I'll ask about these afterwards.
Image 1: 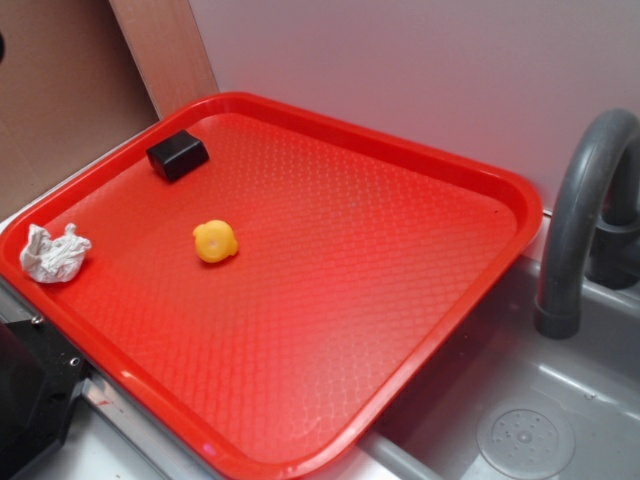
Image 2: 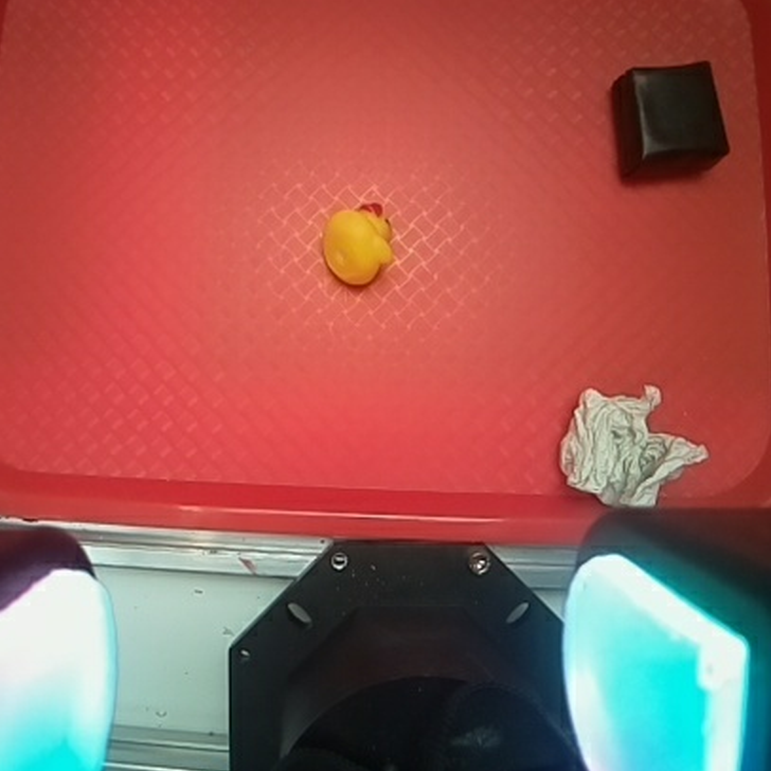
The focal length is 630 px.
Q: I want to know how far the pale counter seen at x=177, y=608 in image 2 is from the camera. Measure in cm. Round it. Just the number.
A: 29
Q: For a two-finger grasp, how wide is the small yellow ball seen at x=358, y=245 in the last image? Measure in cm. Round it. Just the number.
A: 3
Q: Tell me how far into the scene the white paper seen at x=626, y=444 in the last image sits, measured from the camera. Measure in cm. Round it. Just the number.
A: 26
